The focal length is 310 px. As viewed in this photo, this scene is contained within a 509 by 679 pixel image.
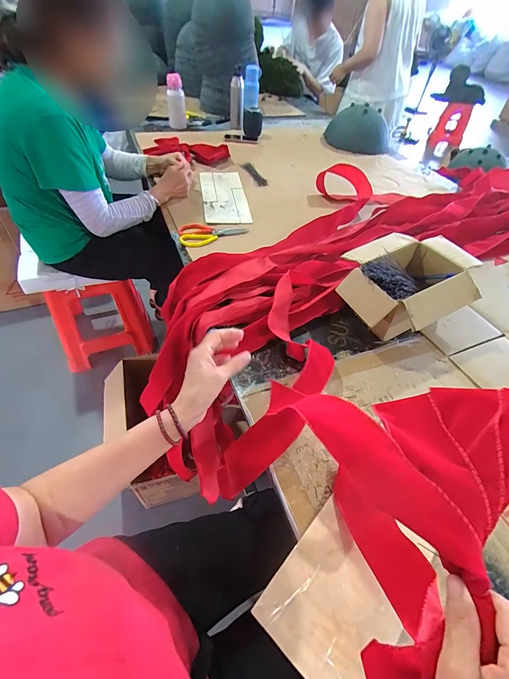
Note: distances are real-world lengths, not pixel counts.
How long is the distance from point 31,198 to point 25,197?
0.019 m

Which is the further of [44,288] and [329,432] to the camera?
[44,288]

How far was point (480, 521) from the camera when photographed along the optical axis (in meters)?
0.241

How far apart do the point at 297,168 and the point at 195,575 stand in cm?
140.8

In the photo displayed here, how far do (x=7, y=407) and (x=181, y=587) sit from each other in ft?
5.555

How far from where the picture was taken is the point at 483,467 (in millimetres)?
264

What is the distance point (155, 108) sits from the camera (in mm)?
1711

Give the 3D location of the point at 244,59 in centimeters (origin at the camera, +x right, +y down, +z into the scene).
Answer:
(-5.1, -143.7, 160.7)

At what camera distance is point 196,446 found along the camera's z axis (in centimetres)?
74.6

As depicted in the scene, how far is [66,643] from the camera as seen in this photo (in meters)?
0.209

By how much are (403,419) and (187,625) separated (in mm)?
397

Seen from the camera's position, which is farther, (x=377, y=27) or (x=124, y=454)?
(x=377, y=27)

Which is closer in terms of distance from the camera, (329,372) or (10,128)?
(329,372)

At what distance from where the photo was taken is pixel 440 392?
338 mm

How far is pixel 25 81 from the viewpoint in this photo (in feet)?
2.388

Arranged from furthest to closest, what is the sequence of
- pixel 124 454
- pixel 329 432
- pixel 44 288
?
1. pixel 44 288
2. pixel 124 454
3. pixel 329 432

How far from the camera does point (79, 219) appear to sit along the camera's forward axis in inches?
36.36

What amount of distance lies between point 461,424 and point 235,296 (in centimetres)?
50.8

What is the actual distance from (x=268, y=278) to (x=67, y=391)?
1.480 m

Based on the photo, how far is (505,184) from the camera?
3.653ft

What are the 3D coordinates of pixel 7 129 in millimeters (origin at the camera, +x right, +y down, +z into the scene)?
(-693, -590, 879)

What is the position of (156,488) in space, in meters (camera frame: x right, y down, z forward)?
(-0.296, 0.447, 0.942)

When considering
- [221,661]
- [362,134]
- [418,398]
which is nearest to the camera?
[418,398]
